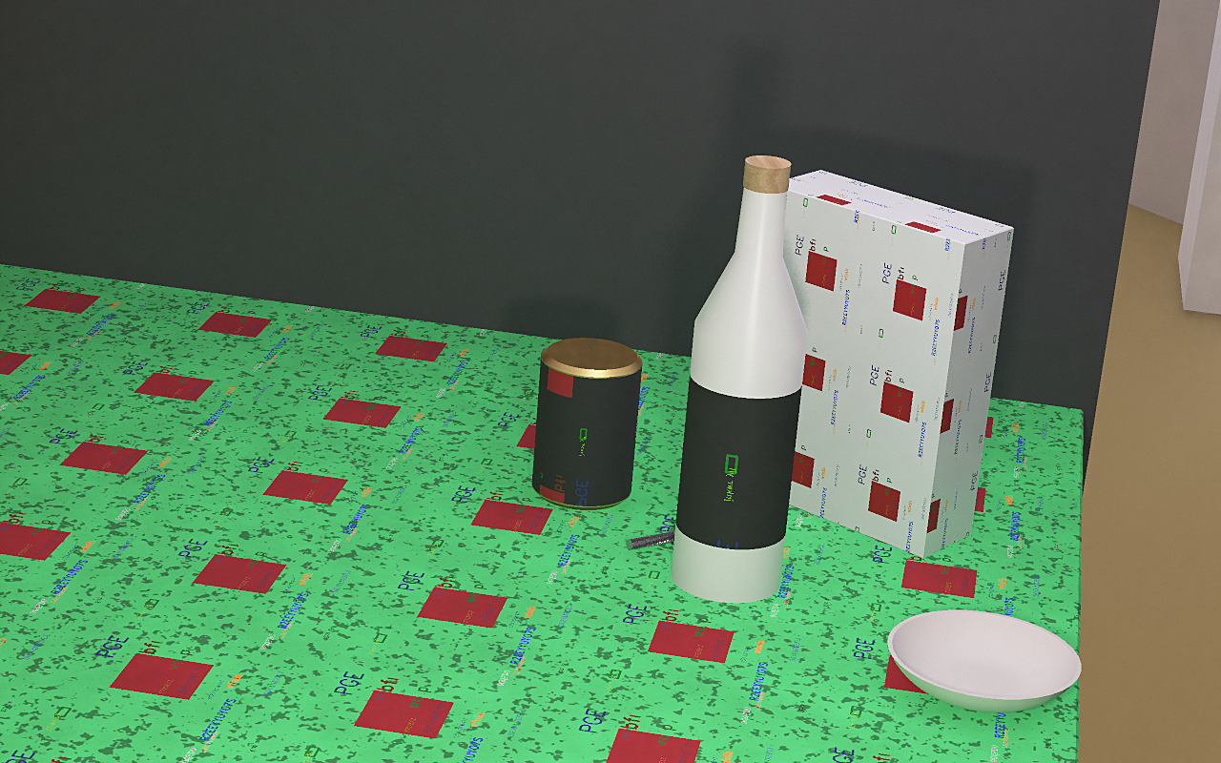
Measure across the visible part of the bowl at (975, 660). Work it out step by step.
True size ≈ 12.1 cm
Edges: (888, 646), (1077, 677)
Size in the image = √((1077 - 888)² + (677 - 646)²) = 192 px
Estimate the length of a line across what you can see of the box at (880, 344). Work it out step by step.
True size ≈ 24.7 cm
Edges: (855, 531), (902, 194)
Size in the image = √((902 - 855)² + (531 - 194)²) = 340 px
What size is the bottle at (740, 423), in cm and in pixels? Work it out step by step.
True size ≈ 30.6 cm
Edges: (721, 601), (770, 156)
Size in the image = √((770 - 721)² + (601 - 156)²) = 448 px
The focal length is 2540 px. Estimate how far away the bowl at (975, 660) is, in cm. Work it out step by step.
Distance from the camera = focal length × true size / size in the image = 2540 × 12.1 / 192 = 160.1 cm
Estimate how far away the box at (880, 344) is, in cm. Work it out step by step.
Distance from the camera = focal length × true size / size in the image = 2540 × 24.7 / 340 = 184.5 cm
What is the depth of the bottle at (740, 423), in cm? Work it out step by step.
Distance from the camera = focal length × true size / size in the image = 2540 × 30.6 / 448 = 173.5 cm
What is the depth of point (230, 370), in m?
2.061
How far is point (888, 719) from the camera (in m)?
1.590
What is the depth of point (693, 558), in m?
1.728
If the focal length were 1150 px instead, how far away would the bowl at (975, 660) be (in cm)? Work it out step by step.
Distance from the camera = focal length × true size / size in the image = 1150 × 12.1 / 192 = 72.5 cm
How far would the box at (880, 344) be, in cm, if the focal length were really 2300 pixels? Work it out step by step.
Distance from the camera = focal length × true size / size in the image = 2300 × 24.7 / 340 = 167.1 cm
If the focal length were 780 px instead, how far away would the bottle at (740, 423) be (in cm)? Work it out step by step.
Distance from the camera = focal length × true size / size in the image = 780 × 30.6 / 448 = 53.3 cm
